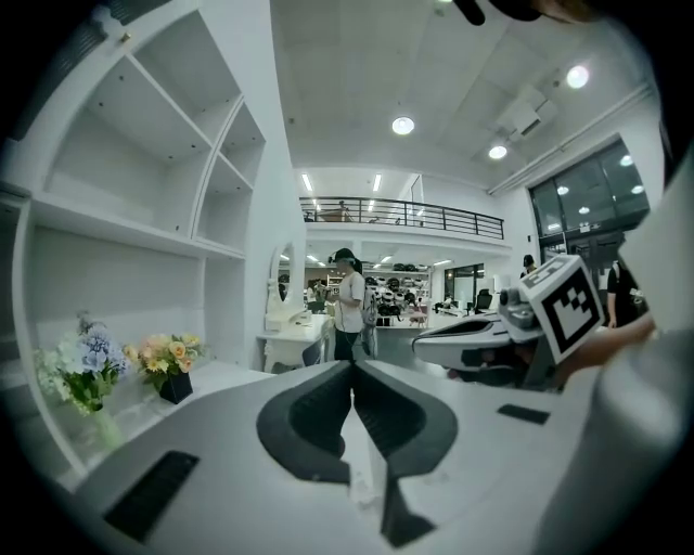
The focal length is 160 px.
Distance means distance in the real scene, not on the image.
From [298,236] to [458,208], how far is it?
5.05m

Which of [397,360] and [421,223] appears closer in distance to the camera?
[397,360]

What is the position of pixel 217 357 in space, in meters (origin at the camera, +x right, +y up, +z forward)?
(-0.640, -0.381, 0.614)

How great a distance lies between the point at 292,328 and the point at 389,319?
3442 millimetres

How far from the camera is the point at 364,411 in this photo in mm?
89

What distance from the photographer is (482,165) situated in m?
4.00

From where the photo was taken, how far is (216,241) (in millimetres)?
616

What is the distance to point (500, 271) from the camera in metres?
4.48

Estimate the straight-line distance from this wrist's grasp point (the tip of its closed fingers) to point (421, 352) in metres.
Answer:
0.10

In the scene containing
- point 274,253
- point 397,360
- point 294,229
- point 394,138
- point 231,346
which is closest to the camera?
point 231,346

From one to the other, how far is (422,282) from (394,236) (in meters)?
1.47

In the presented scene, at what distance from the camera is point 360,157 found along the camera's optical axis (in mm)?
4070

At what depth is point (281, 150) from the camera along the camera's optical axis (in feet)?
4.21

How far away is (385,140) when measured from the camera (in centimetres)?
386.5

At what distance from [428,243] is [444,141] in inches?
132.33

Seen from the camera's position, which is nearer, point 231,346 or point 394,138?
point 231,346

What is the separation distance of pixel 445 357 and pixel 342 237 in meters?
4.18

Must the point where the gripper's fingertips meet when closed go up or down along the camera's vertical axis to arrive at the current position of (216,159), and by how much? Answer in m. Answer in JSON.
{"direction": "up", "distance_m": 0.464}

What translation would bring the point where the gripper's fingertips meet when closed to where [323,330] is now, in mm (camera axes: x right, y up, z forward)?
(-280, -480, 1516)

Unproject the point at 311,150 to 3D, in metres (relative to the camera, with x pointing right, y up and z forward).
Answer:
(-1.116, 3.758, 3.970)

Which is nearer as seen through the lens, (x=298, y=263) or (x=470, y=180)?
(x=298, y=263)

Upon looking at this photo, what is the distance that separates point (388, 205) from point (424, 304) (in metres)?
3.00

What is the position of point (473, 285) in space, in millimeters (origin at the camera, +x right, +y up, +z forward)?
(4725, -272, 5386)

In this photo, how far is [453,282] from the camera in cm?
608.5

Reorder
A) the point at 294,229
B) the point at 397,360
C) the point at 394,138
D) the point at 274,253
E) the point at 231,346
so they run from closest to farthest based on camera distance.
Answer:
the point at 231,346 < the point at 274,253 < the point at 294,229 < the point at 397,360 < the point at 394,138

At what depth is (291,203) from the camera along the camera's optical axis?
1.76m

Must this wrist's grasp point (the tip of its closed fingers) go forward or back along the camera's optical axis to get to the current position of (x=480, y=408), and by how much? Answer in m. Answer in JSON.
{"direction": "back", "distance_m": 0.069}
